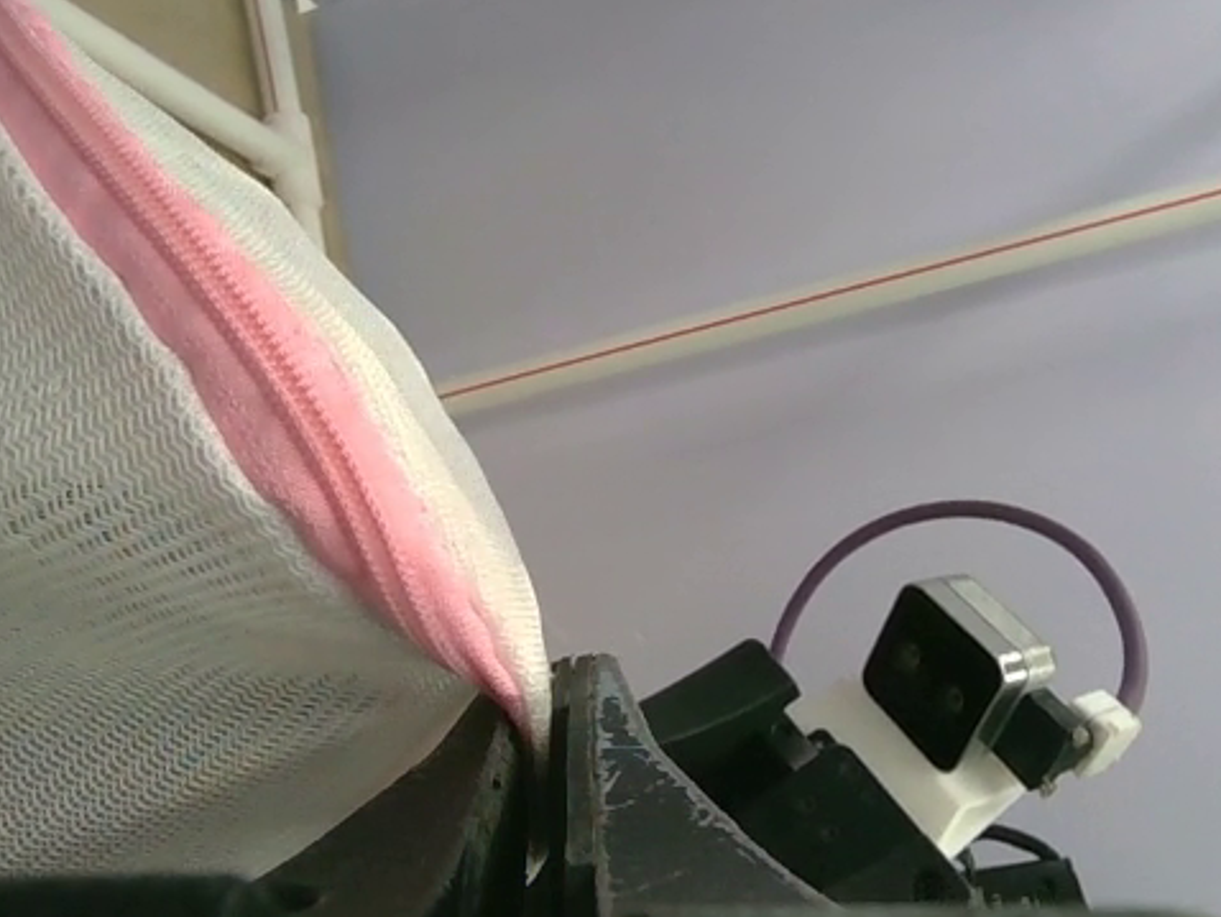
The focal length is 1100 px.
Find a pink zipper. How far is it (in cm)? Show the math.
Pixel: (312, 455)
Endpoints: (199, 395), (305, 320)
Apparent size = sqrt((305 - 199)**2 + (395 - 320)**2) = 130 px
True size ~ 1.4 cm
Distance from the camera = focal length * true size / apparent size = 1100 * 1.4 / 130 = 11.8 cm
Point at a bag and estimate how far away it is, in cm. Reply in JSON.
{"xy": [26, 583], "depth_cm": 12.0}
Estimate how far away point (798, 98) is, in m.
0.82
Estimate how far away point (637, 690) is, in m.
0.81
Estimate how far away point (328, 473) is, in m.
0.12
